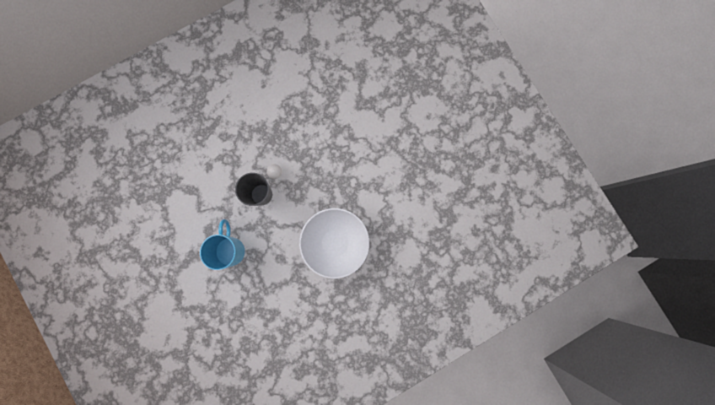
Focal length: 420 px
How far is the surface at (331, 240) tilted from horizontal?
about 0 deg
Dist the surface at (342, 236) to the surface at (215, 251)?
about 33 centimetres
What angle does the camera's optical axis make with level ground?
about 84 deg
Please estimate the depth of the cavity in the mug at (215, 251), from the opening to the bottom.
about 10 centimetres
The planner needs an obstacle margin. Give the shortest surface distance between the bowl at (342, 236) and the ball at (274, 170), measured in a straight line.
about 15 centimetres
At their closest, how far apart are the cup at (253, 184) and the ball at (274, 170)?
about 2 centimetres
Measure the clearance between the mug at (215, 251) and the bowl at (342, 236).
about 15 centimetres
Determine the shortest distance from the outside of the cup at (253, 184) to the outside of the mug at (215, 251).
about 7 centimetres
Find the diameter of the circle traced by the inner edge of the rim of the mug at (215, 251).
about 8 centimetres
